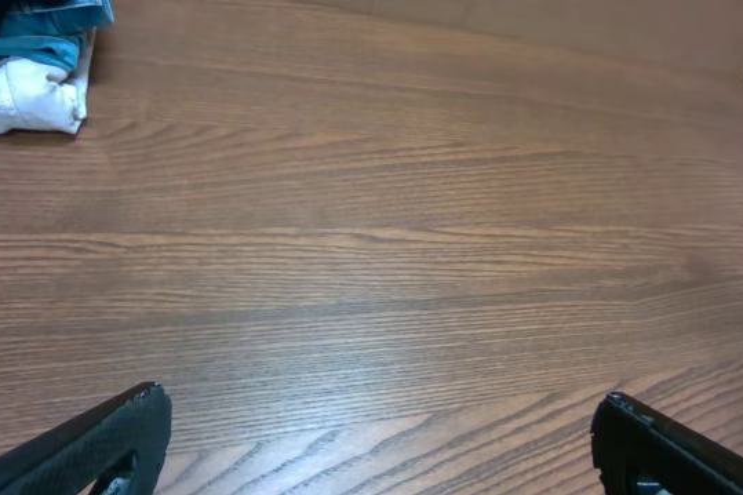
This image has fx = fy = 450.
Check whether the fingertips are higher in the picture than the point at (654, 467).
yep

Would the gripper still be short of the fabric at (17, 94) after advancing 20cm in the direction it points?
yep

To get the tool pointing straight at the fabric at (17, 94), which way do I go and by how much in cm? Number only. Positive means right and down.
[-26.5, -3.2]

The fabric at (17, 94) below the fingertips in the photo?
nope

